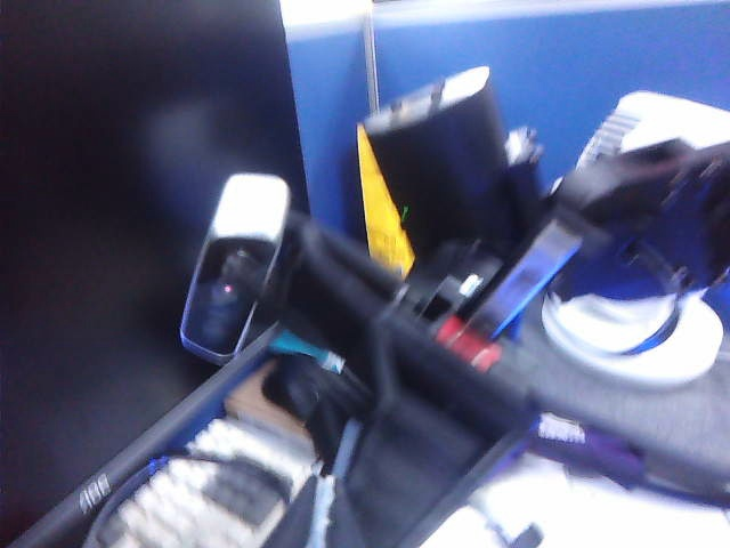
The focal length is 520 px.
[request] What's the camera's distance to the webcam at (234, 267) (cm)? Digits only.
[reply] 18.1
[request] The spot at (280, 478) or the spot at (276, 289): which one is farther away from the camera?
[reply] spot at (280, 478)
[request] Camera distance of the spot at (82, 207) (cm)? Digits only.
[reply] 33.0
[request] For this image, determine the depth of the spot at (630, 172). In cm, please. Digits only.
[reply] 21.5
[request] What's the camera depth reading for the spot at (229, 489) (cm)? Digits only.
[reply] 53.1
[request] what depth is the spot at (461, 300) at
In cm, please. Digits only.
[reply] 17.2
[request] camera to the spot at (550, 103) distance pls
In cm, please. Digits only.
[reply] 71.3
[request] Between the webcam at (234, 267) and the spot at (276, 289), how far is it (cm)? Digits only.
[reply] 2.0
